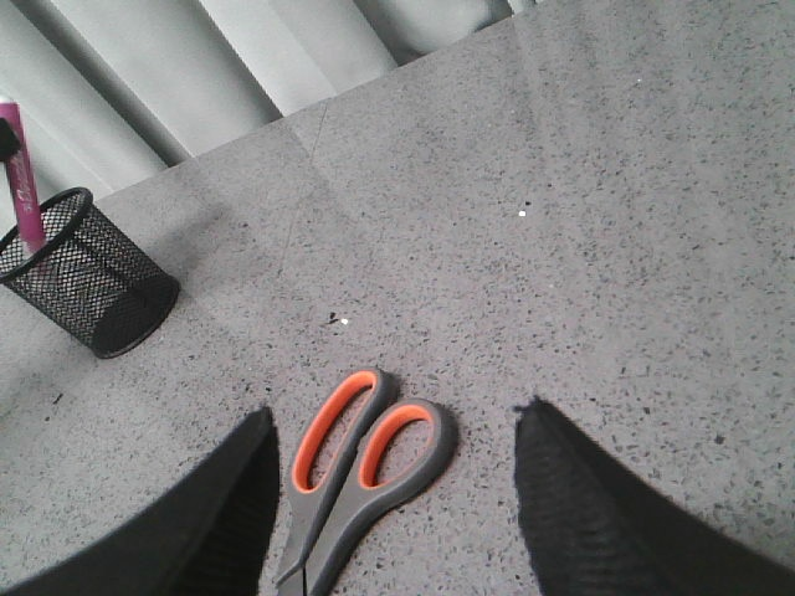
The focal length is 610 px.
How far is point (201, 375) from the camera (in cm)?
39.1
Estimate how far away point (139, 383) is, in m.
0.419
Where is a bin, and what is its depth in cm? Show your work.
Location: (82, 282)
Endpoints: (46, 238), (144, 338)
Size in pixels = √((144 - 46)² + (338 - 238)²) = 140 px
Physical size ≈ 9.8 cm
Distance from the camera = focal length × physical size / size in pixels = 610 × 9.8 / 140 = 42.7 cm
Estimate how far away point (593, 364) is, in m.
0.261
